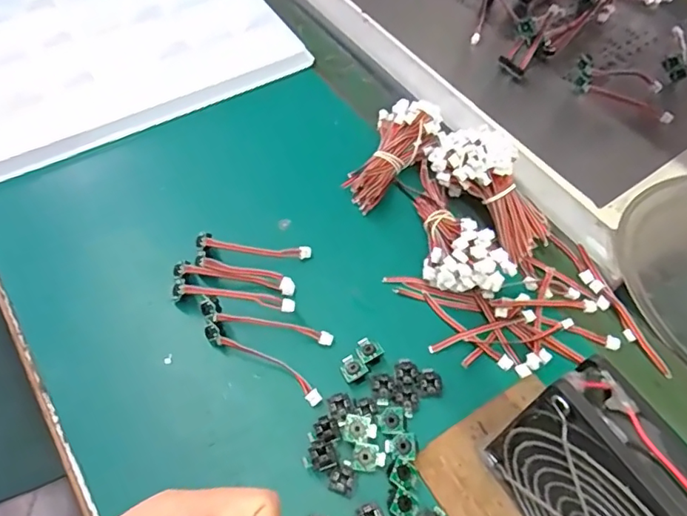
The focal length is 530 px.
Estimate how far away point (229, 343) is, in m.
0.324
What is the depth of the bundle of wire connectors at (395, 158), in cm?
41.0
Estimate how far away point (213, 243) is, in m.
0.369
